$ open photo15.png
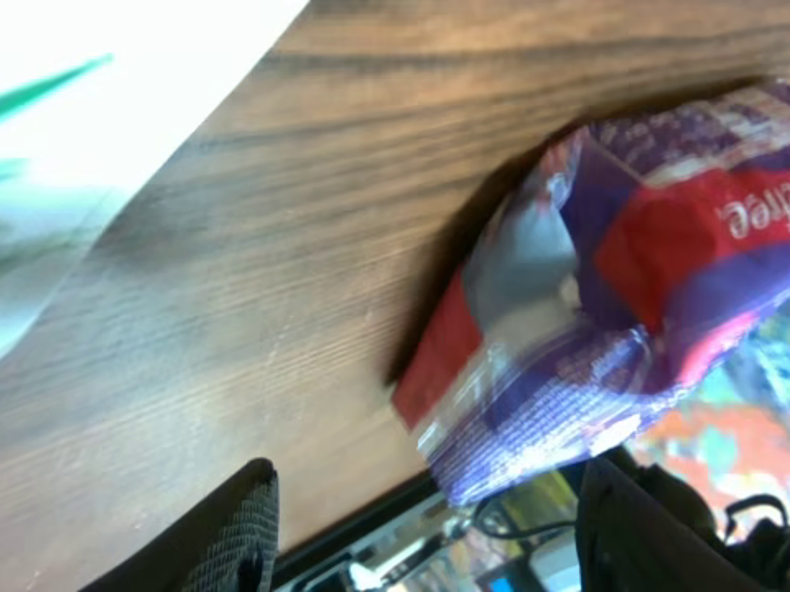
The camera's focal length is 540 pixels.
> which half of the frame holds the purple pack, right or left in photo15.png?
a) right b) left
a
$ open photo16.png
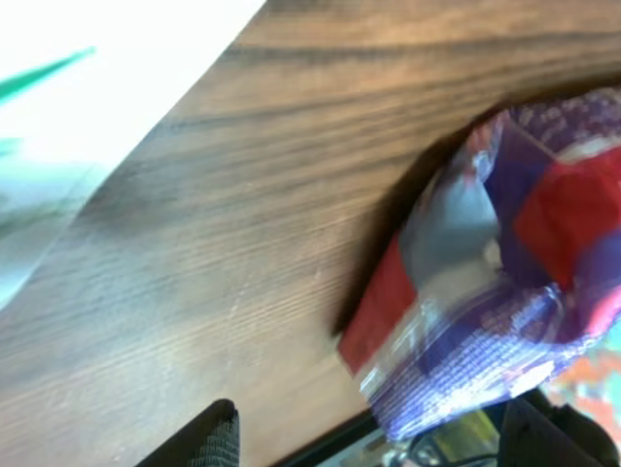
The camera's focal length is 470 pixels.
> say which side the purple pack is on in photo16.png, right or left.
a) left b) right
b
